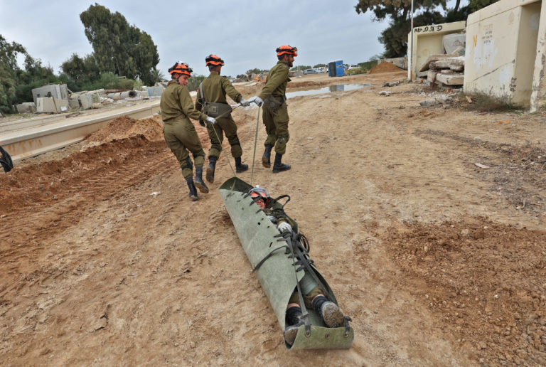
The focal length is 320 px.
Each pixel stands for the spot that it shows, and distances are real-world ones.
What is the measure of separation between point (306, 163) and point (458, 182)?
263 centimetres

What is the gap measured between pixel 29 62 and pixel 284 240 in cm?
3786

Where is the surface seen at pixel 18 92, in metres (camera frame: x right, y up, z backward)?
(-20.16, 7.19, -25.34)

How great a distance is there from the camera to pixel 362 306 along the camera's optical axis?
8.48 ft

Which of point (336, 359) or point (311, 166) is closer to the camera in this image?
point (336, 359)

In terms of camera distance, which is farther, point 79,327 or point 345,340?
point 79,327

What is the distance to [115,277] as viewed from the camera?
3.23m

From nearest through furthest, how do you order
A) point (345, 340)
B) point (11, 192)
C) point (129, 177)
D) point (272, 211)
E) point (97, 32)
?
point (345, 340) → point (272, 211) → point (11, 192) → point (129, 177) → point (97, 32)

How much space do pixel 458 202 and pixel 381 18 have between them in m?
38.9

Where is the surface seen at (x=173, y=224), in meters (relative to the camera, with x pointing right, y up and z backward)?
(-1.33, -0.55, -4.26)

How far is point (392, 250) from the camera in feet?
10.6

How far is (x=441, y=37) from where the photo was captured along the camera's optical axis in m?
18.7

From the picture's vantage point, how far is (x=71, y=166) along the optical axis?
22.5ft

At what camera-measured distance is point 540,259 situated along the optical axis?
107 inches

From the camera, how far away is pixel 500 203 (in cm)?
375

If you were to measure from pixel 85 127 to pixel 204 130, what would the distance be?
3558 mm

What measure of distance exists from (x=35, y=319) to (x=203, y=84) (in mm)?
4120

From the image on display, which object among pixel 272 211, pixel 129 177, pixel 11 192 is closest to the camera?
pixel 272 211

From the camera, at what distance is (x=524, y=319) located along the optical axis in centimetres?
225

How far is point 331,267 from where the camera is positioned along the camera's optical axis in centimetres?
308

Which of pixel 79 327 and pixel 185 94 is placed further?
pixel 185 94

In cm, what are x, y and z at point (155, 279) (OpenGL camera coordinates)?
(-116, -95, -315)

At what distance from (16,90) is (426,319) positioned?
106ft
